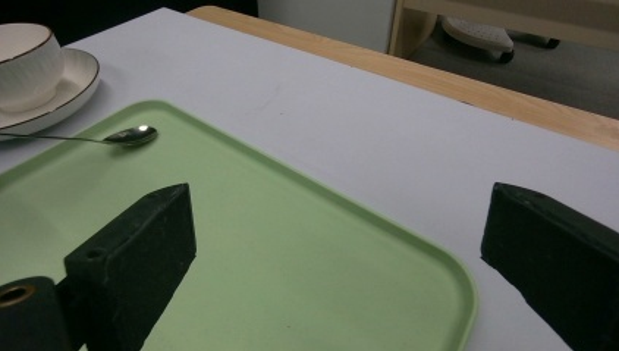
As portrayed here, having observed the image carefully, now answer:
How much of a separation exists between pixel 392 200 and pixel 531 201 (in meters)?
0.189

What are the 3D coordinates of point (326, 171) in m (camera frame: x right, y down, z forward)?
(0.015, -0.004, 0.289)

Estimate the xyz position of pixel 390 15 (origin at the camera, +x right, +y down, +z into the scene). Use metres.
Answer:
(0.343, -0.674, 1.340)

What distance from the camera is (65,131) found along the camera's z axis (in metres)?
0.336

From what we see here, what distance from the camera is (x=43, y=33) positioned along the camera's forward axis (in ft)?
1.153

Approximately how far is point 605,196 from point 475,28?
1.659 metres

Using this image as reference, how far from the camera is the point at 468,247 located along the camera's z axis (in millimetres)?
233

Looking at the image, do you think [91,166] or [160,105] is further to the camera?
[160,105]

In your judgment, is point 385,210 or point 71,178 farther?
point 71,178

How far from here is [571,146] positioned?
30.5 cm

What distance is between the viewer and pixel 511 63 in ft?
5.130

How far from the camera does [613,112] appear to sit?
1.283 m

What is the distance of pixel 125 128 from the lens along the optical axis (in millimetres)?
336

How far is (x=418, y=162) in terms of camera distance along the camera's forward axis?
0.967 feet

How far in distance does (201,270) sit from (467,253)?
190mm

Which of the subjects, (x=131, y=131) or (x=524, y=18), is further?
(x=524, y=18)

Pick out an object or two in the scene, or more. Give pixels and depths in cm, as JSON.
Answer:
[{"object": "tray", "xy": [307, 279], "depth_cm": 21.7}]

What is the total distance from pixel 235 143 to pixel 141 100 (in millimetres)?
132
